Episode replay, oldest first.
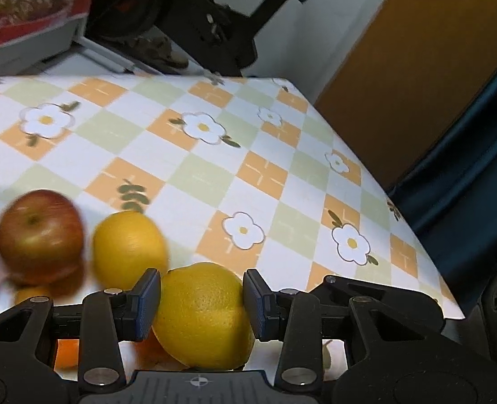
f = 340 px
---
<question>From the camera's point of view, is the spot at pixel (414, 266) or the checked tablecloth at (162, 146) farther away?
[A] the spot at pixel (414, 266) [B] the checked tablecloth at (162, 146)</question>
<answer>[A] the spot at pixel (414, 266)</answer>
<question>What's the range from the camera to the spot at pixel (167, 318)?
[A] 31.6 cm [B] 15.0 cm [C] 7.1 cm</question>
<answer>[B] 15.0 cm</answer>
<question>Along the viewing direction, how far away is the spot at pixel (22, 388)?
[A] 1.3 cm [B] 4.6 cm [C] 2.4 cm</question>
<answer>[B] 4.6 cm</answer>
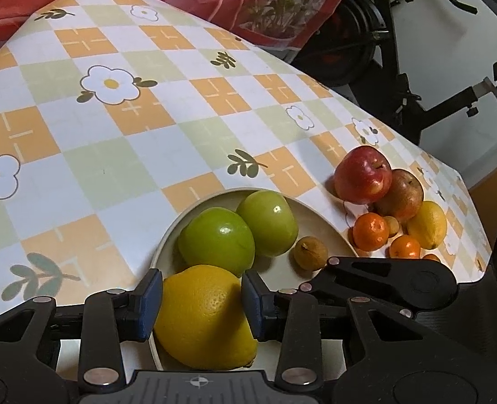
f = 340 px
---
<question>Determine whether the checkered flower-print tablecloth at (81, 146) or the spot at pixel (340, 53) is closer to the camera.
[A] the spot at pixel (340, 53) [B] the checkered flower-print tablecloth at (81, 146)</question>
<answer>[B] the checkered flower-print tablecloth at (81, 146)</answer>
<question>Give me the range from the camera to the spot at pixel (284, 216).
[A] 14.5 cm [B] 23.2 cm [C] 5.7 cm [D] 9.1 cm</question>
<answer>[B] 23.2 cm</answer>
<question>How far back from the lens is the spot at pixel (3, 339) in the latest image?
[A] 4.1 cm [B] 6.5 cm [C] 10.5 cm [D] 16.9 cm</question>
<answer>[B] 6.5 cm</answer>
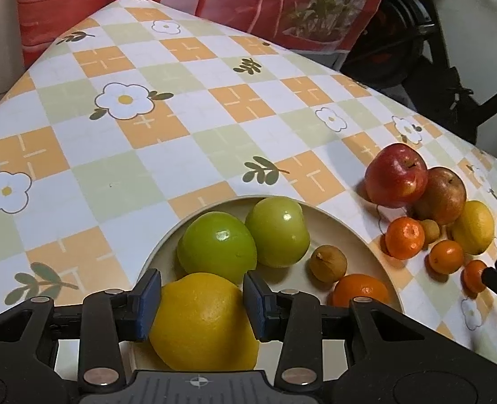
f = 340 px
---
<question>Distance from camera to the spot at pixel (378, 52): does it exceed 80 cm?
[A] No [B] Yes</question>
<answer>[B] Yes</answer>
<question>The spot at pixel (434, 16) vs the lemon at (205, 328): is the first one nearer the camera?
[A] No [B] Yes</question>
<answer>[A] No</answer>
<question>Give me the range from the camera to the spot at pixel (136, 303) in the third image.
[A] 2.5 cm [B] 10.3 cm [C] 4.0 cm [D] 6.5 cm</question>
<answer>[B] 10.3 cm</answer>
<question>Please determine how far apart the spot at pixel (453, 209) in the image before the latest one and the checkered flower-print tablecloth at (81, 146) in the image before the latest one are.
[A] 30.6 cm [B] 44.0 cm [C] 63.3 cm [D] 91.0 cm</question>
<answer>[C] 63.3 cm</answer>
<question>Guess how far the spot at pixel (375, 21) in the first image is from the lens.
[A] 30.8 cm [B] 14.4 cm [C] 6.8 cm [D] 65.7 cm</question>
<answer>[D] 65.7 cm</answer>
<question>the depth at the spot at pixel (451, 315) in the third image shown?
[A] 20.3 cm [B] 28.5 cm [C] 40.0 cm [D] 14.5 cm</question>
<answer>[B] 28.5 cm</answer>
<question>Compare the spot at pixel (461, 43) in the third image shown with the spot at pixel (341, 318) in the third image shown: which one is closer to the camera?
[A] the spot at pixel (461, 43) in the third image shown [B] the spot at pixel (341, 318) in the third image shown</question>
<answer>[B] the spot at pixel (341, 318) in the third image shown</answer>
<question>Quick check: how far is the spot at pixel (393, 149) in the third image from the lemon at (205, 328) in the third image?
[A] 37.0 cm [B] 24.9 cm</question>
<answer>[B] 24.9 cm</answer>
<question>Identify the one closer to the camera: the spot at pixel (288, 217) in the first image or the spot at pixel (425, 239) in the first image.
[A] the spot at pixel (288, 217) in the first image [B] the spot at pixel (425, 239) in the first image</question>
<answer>[A] the spot at pixel (288, 217) in the first image</answer>
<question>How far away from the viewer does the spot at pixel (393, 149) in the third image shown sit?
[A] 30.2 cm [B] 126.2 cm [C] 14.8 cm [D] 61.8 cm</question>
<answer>[A] 30.2 cm</answer>
